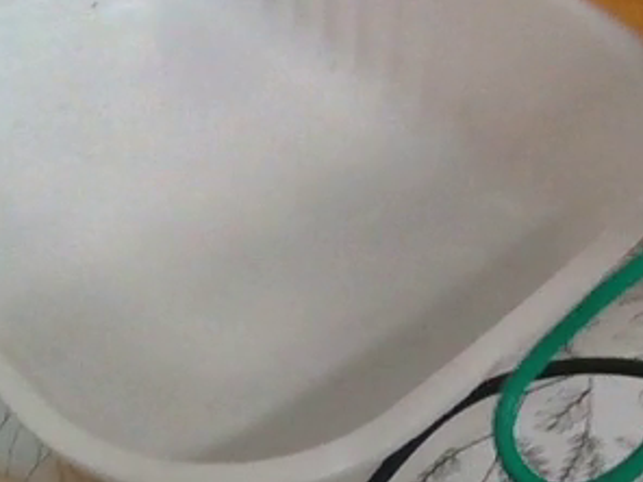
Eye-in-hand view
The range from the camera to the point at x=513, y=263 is 24.3 cm.
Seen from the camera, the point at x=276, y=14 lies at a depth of 30.8 cm.
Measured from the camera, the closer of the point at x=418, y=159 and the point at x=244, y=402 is the point at x=244, y=402.
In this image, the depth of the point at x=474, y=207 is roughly 25.7 cm.
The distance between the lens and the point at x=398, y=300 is 23.6 cm.
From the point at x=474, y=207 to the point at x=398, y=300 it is 4.3 cm.
